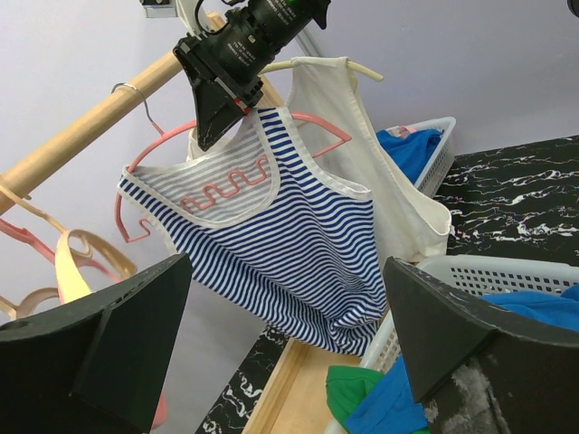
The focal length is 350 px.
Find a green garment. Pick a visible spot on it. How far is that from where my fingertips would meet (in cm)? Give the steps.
Where the fingertips would meet: at (286, 266), depth: about 14.9 cm
Green garment: at (348, 384), depth: about 47.5 cm
Forward = object depth - fingertip depth = 47.5 - 14.9 = 32.6 cm
Right of the fingertips: about 8.0 cm
Down from the fingertips: about 20.3 cm
Straight-line distance = sqrt(forward^2 + right^2 + down^2) = sqrt(32.6^2 + 8.0^2 + 20.3^2) = 39.2 cm
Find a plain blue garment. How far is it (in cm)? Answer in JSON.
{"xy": [411, 153], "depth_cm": 82.3}
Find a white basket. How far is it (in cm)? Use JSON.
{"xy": [477, 275], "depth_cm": 51.1}
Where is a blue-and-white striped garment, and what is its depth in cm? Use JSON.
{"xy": [284, 248], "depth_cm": 54.4}
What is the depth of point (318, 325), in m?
0.625
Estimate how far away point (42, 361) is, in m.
0.061
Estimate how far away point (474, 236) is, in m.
0.677
